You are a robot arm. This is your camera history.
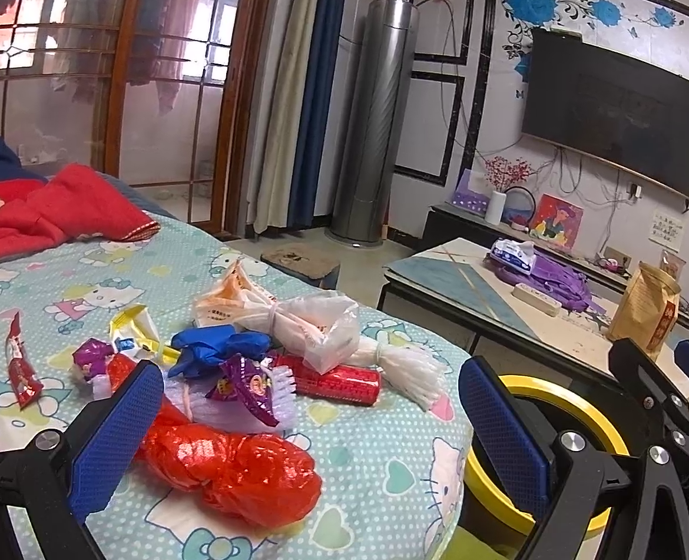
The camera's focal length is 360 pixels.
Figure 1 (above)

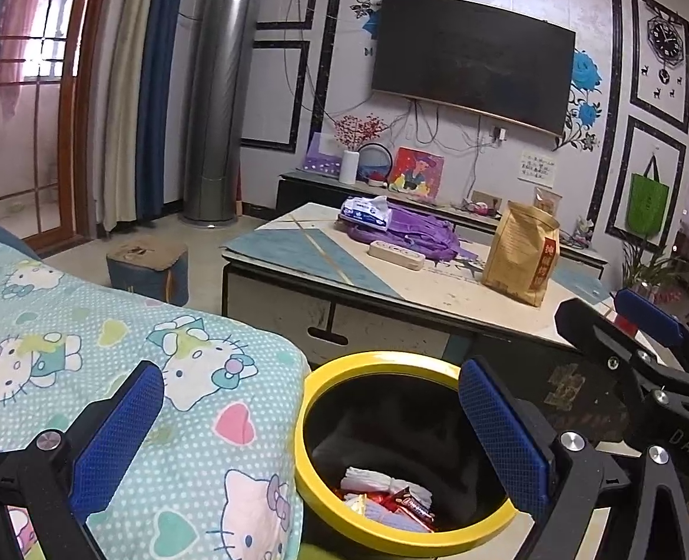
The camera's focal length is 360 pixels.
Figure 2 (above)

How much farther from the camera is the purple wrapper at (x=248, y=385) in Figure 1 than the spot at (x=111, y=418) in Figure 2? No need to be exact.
14 centimeters
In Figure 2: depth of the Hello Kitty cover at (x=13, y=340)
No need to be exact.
approximately 24 centimeters
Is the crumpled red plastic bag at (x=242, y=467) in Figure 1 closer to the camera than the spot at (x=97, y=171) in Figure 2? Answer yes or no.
yes
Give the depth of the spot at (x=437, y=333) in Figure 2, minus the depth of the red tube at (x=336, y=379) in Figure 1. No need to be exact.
53 centimeters
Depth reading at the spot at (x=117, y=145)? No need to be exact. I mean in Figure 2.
approximately 163 centimeters
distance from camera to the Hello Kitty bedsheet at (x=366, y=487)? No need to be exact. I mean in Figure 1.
approximately 22 centimeters
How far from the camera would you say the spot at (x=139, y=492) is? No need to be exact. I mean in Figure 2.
approximately 16 centimeters
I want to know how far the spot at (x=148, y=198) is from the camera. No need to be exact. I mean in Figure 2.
approximately 197 centimeters
